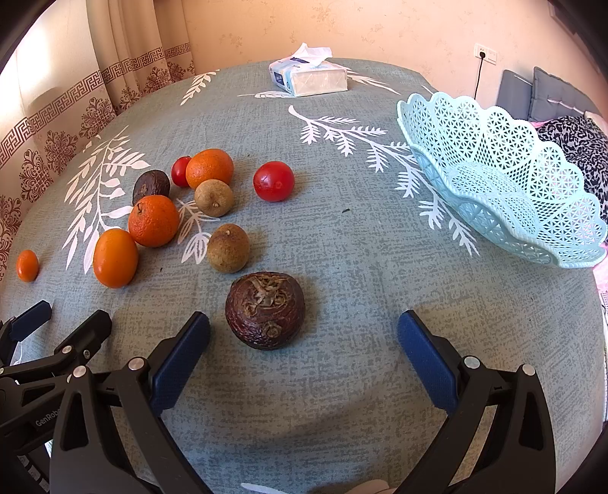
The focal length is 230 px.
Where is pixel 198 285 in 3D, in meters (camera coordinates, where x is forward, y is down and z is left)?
(0.128, 0.021, 0.060)

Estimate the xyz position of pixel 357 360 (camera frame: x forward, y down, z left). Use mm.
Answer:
(97, 51, -26)

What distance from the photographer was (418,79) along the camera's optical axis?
353mm

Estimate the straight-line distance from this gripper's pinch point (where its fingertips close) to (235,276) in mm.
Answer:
45

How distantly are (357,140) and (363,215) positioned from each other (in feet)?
0.34

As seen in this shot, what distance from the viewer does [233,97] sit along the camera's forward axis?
12.60 inches

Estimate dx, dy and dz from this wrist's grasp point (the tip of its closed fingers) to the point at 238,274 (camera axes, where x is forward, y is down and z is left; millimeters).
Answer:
(2, -22, 37)

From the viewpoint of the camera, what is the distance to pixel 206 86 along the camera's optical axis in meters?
0.38

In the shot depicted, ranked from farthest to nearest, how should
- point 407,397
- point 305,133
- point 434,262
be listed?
point 305,133 → point 434,262 → point 407,397

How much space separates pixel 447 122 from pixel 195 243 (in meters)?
0.26

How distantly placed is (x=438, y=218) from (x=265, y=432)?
0.549 feet

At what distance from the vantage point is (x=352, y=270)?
0.13 metres

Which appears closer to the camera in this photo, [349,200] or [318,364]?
[318,364]

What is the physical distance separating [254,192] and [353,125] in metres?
0.14

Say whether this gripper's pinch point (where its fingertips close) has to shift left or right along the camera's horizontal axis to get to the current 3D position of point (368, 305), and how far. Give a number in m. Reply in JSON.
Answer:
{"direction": "right", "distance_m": 0.033}

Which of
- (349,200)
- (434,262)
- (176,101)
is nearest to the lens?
(434,262)

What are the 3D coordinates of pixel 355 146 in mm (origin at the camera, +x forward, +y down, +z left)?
(202, -97, -51)

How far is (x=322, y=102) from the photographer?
0.885 feet

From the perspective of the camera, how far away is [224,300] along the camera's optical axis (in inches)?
4.79

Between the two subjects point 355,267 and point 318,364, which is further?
point 355,267

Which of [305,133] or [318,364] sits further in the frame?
[305,133]

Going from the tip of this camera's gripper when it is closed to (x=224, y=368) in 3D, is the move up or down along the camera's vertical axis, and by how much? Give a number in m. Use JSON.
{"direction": "down", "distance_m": 0.021}

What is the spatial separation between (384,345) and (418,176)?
14.4cm

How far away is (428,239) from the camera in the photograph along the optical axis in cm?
13.6

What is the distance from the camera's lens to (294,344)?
4.10 inches

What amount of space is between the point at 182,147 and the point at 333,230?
0.21 meters

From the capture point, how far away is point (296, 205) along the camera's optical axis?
6.31 inches
